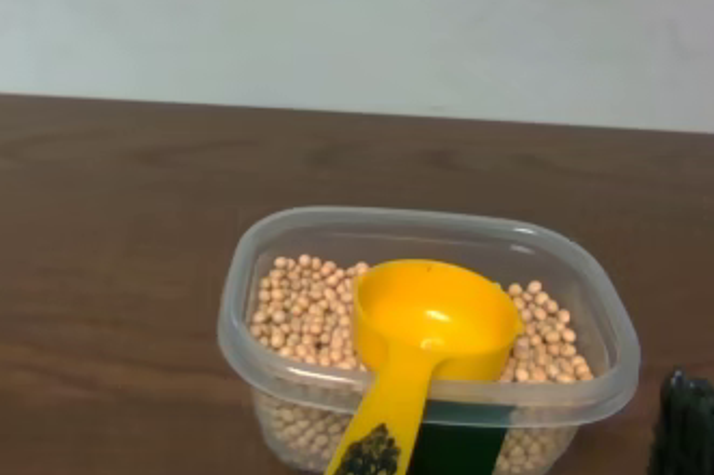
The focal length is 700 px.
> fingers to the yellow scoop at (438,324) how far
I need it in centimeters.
About 19.9 cm from the yellow scoop at (438,324).
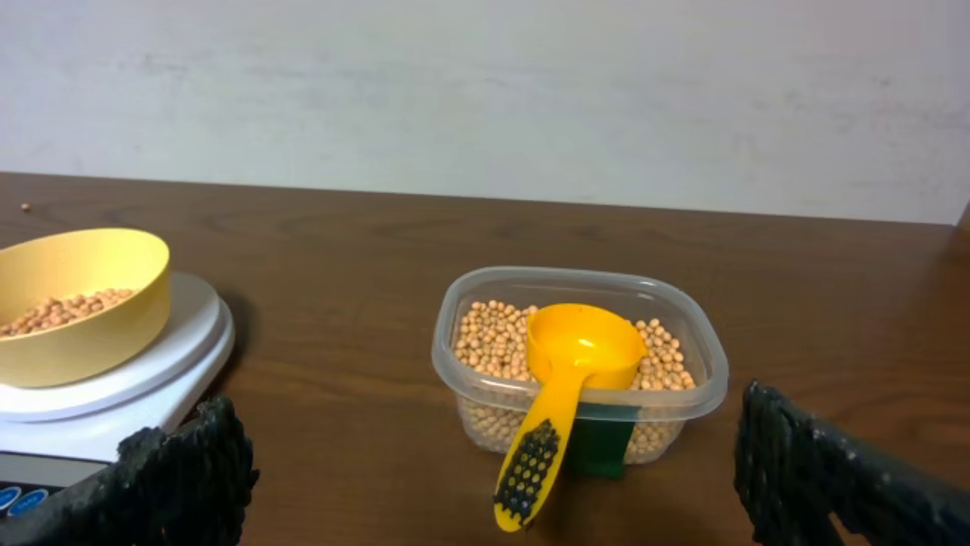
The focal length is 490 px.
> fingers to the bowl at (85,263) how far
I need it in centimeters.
About 36.1 cm from the bowl at (85,263).
